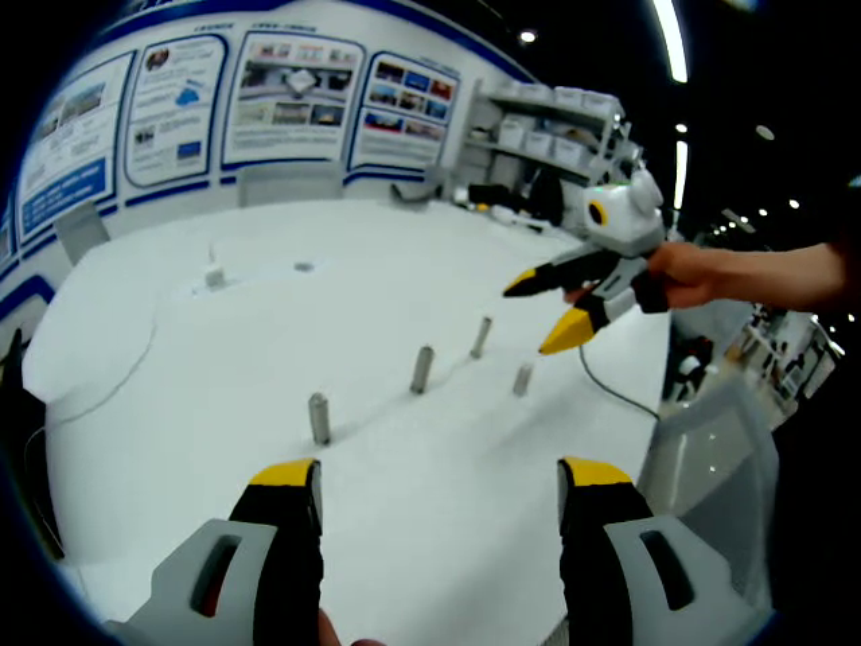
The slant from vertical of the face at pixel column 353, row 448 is 90°.
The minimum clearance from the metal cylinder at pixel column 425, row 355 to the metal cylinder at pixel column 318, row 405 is 102 mm.
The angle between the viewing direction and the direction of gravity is 57°.
